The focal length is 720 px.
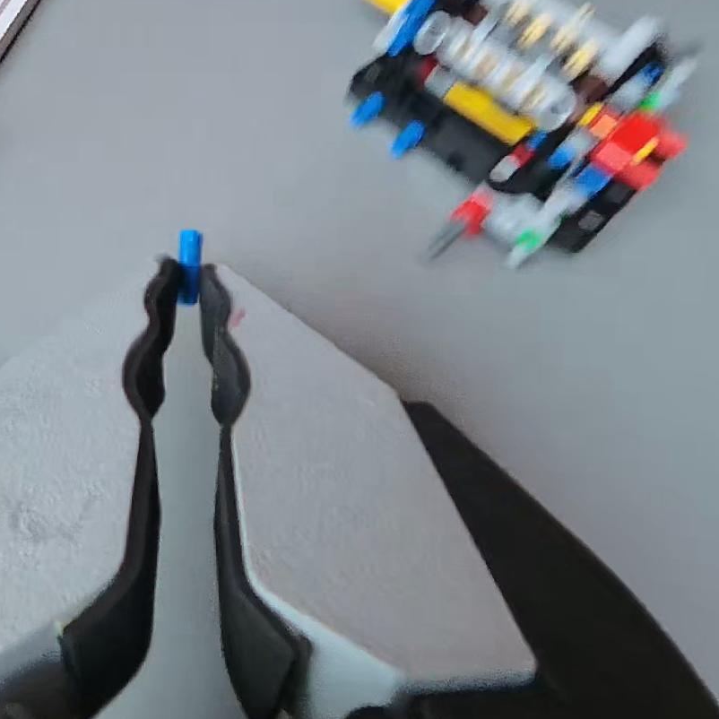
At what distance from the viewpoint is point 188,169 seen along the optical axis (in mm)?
209

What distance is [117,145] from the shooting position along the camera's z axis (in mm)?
205

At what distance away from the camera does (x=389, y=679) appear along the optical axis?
6.7 cm

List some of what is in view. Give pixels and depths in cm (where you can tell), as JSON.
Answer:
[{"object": "small blue pin", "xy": [189, 261]}, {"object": "part-built lego assembly", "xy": [519, 93], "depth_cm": 21.5}]

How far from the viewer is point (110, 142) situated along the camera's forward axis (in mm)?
205

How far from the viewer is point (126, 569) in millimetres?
70

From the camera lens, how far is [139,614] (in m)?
0.07

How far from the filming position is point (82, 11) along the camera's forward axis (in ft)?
0.74
